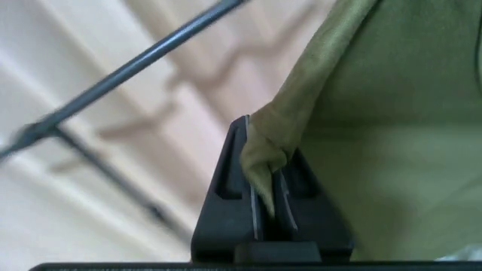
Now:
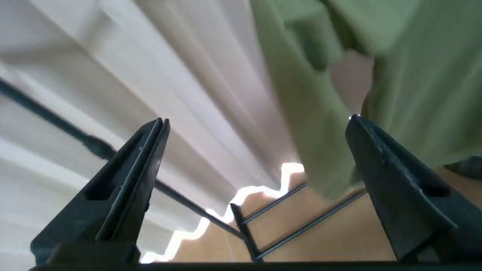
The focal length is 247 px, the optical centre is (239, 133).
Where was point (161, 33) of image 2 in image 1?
[219, 119]
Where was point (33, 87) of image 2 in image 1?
[115, 155]
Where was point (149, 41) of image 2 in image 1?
[208, 125]
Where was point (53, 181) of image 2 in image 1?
[111, 228]
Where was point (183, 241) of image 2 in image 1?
out of view
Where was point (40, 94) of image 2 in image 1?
[118, 161]
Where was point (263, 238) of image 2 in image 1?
out of view
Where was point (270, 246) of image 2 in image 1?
out of view
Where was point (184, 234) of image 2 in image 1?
out of view
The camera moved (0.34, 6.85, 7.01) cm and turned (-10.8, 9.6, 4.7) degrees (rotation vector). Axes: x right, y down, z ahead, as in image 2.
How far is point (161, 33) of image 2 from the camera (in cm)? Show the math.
Match in image 1: (219, 119)
Lens distortion: small
With the camera's turn undone = (219, 119) rotated by (10.8, -9.6, -4.7) degrees = (172, 74)
Disparity in y = 74 − 33 = 41 px
Pixels from centre = 74 − 133 = -59 px
Depth = (focal length × move down − pixels from centre × move ahead) / disparity = (247 × 6.85 − (-59) × 7.01) / 41 = (1691.95 − (-413.59)) / 41 = 2105.54 / 41 = 51.4 cm
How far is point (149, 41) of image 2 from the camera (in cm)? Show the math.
Match in image 1: (208, 125)
Lens distortion: small
With the camera's turn undone = (208, 125) rotated by (10.8, -9.6, -4.7) degrees = (161, 81)
Disparity in y = 81 − 41 = 40 px
Pixels from centre = 81 − 133 = -52 px
Depth = (focal length × move down − pixels from centre × move ahead) / disparity = (247 × 6.85 − (-52) × 7.01) / 40 = (1691.95 − (-364.52)) / 40 = 2056.47 / 40 = 51.4 cm
